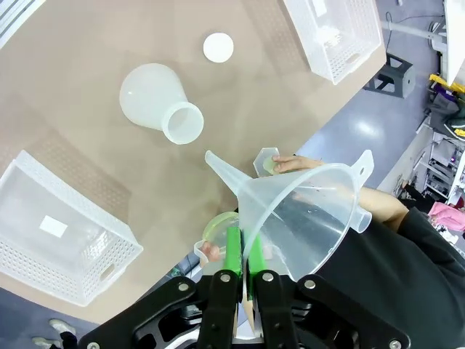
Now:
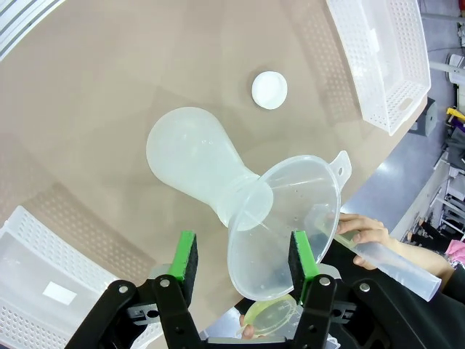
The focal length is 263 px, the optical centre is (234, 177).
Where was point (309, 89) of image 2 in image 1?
[255, 45]
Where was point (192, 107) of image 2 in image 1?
[154, 64]
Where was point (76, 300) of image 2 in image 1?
[67, 232]
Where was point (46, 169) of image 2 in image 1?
[44, 118]
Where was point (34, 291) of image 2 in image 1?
[32, 226]
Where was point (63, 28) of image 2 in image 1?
[54, 12]
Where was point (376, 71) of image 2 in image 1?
[315, 28]
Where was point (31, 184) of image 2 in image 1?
[32, 131]
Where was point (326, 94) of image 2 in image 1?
[272, 49]
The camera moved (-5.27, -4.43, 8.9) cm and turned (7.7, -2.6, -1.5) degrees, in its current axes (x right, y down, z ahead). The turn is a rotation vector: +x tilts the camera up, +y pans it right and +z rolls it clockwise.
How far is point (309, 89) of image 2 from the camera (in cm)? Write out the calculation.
Same point in image 1: (255, 45)
Lens distortion: too large to triangulate
Estimated depth ≈ 39.4 cm
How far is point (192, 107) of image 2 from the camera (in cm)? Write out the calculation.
Same point in image 1: (154, 64)
Lens distortion: too large to triangulate
Estimated depth ≈ 32.1 cm
